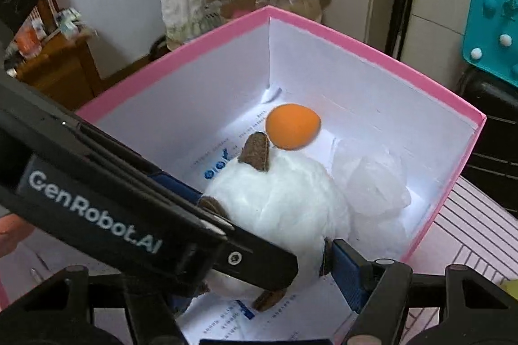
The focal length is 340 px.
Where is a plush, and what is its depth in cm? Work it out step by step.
Location: (281, 196)
Endpoints: (205, 192), (325, 261)
Size in the image = sqrt((325 - 205)^2 + (261 - 192)^2) = 138 px
Real size: about 6.2 cm
Depth = focal length * real size / size in the image = 340 * 6.2 / 138 = 15.3 cm
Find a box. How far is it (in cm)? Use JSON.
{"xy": [188, 112], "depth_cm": 26.8}
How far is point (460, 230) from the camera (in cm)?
24.9
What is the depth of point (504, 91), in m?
0.56
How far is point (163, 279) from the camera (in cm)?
7.9
